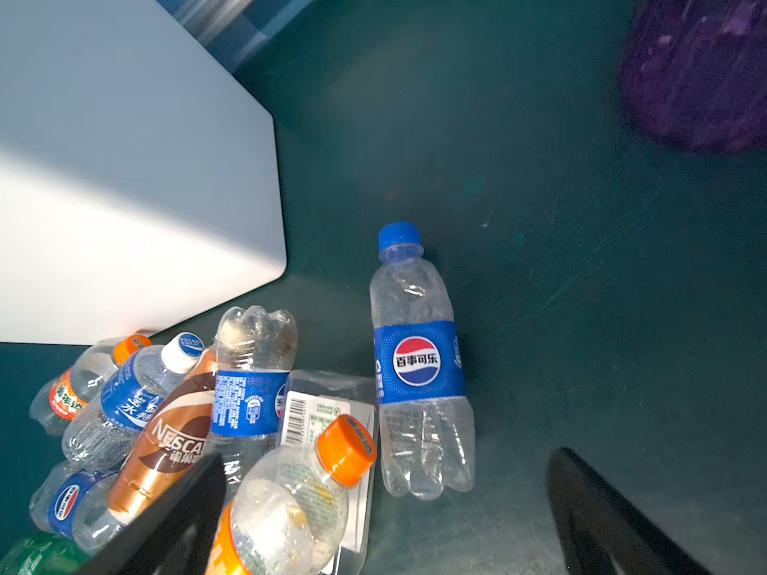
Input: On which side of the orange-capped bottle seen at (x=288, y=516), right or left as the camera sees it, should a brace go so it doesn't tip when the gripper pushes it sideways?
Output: left
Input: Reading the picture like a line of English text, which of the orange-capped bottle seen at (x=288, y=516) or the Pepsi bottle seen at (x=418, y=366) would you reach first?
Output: the orange-capped bottle
